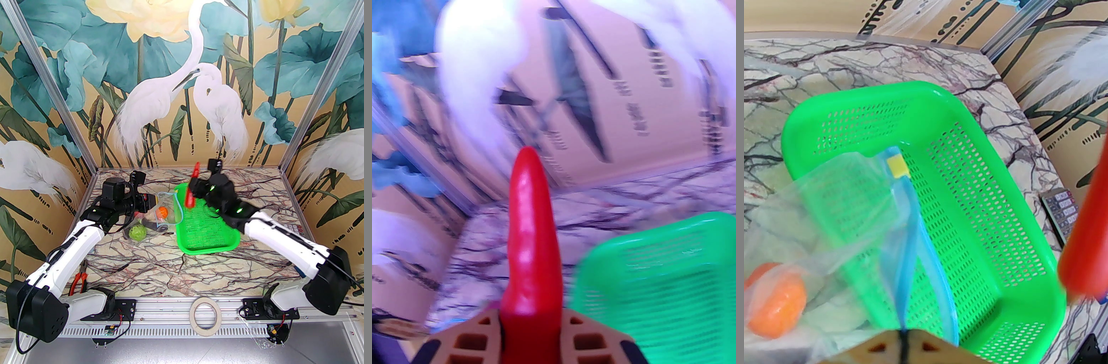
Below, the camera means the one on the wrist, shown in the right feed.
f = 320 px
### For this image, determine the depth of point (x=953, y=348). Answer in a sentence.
The z-distance from the camera to point (x=953, y=348) is 7.6 centimeters.

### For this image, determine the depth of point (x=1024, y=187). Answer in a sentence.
The z-distance from the camera to point (x=1024, y=187) is 61.6 centimeters.

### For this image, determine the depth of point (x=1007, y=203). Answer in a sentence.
The z-distance from the camera to point (x=1007, y=203) is 42.0 centimeters.

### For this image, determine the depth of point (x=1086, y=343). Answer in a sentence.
The z-distance from the camera to point (x=1086, y=343) is 52.5 centimeters.

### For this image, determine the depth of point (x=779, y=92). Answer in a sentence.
The z-distance from the camera to point (x=779, y=92) is 38.6 centimeters.

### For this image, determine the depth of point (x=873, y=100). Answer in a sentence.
The z-distance from the camera to point (x=873, y=100) is 34.7 centimeters.

